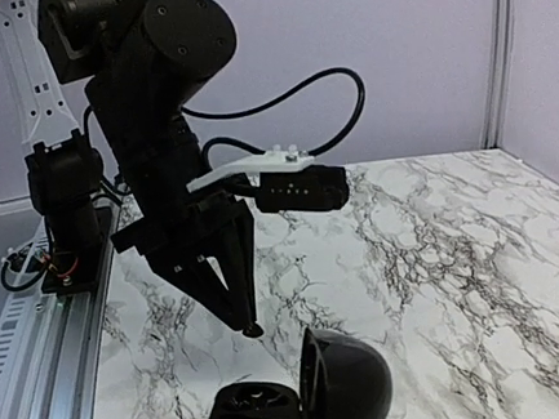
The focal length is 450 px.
**distance from camera to the spot at pixel (395,316)?**
around 408 mm

**Let me check the distance from the spot at pixel (395,316) to the spot at pixel (375,342).**
around 42 mm

**Range to the spot at pixel (97,110)?**
around 280 mm

**how far between the spot at pixel (447,257) and the spot at pixel (97,110)**
around 400 mm

**How far from the camera would you say the spot at pixel (509,395) is?**
around 310 mm

**Can you tell how far the spot at pixel (447,257) is from the camera?**
around 490 mm

**Along the viewing direction, how far away is the spot at pixel (375,342)?**
around 379 mm

